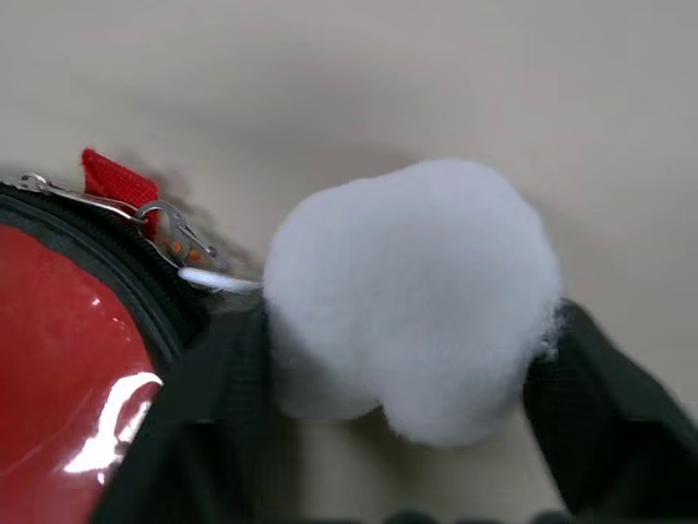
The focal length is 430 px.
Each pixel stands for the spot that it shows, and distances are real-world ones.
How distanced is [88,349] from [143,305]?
0.75 inches

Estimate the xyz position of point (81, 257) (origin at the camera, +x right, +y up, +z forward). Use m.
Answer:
(-0.066, 0.001, 0.107)

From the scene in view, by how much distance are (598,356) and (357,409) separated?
4.5 centimetres

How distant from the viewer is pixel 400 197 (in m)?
0.079

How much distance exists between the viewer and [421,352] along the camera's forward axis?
76 millimetres

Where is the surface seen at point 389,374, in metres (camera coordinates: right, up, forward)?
(0.008, -0.021, 0.078)

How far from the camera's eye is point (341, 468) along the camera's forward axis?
106 mm

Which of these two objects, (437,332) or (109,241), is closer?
(437,332)

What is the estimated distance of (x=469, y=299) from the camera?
0.074 meters

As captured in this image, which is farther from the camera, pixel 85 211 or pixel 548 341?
pixel 85 211

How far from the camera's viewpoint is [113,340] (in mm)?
105

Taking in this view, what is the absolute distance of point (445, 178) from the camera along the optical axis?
3.17 inches

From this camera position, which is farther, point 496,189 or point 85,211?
point 85,211

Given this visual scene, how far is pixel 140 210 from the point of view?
0.119 meters

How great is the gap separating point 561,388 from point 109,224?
111 millimetres

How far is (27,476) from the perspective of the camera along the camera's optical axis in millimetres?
103

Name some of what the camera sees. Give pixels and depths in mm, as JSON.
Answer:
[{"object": "white pompom", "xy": [409, 290], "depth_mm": 76}]

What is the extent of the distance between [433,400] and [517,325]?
0.065 feet
